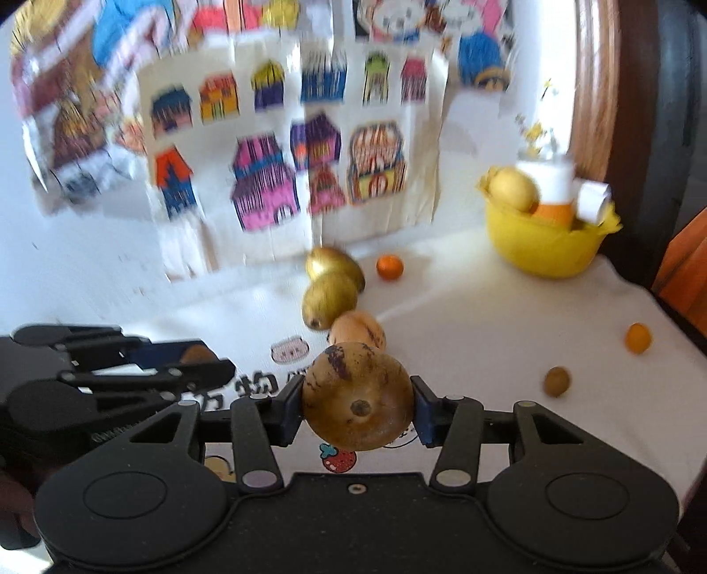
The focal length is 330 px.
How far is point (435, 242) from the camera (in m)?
0.475
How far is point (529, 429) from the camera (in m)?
0.072
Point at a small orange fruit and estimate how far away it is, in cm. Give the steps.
Pixel: (389, 266)
Endpoints: (376, 267), (403, 267)
Size in pixels = 403 - 376 = 27 px
True size ≈ 3.3 cm
Depth = focal length · true size / size in pixels = 330 · 3.3 / 27 = 40.3 cm
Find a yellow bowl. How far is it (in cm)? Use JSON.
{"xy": [541, 247], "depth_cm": 35.0}
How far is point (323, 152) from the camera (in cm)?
34.4
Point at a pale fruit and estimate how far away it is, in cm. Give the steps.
Pixel: (357, 393)
Endpoints: (302, 396), (413, 396)
Size in pixels = 413 - 302 = 111 px
True size ≈ 4.1 cm
Depth = focal length · true size / size in pixels = 330 · 4.1 / 111 = 12.2 cm
